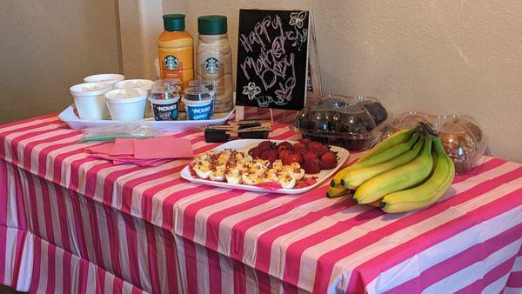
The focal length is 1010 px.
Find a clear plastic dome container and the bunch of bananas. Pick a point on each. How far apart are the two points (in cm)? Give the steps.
Clear plastic dome container: at (451, 136), depth ≈ 217.7 cm
Bunch of bananas: at (398, 172), depth ≈ 196.9 cm
Gap in the image plane ≈ 15.9 cm
Depth gap = 217.7 - 196.9 = 20.8 cm
Straight-line distance = √(gap in the image plane² + depth gap²) = √(15.9² + 20.8²) = 26.2 cm
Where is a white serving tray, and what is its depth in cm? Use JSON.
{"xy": [150, 122], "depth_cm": 248.4}
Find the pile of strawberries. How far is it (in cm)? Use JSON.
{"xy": [297, 154], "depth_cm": 218.7}
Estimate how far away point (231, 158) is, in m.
2.195
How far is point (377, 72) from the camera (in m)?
2.465
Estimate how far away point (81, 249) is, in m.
2.363
